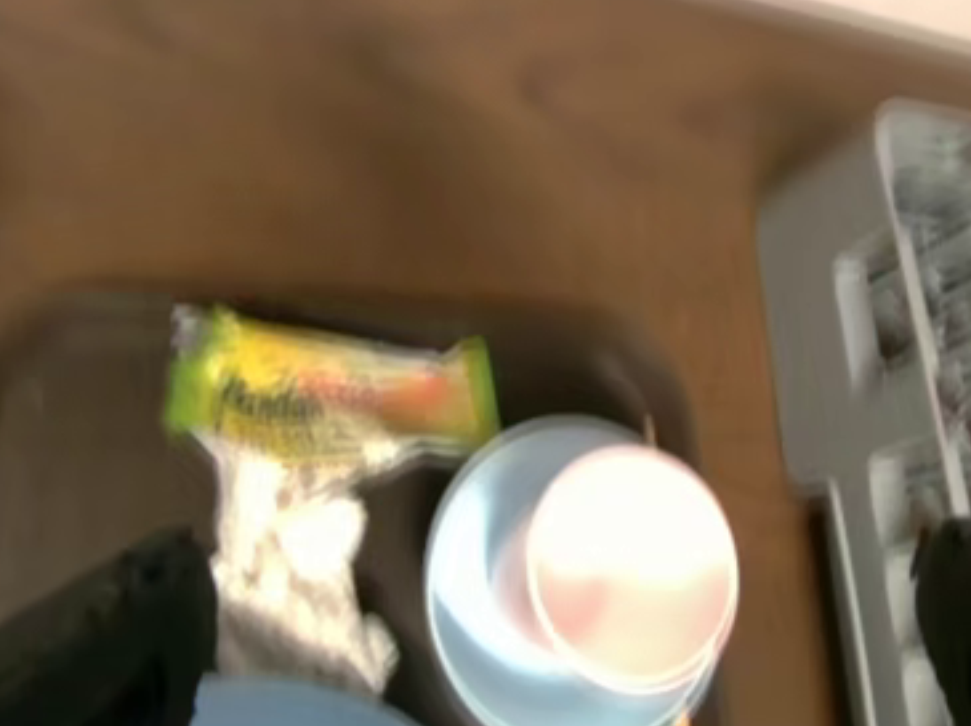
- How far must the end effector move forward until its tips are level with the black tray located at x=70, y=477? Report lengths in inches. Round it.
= 7
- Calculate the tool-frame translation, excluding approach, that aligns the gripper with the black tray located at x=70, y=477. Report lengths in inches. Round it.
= left by 7, down by 6
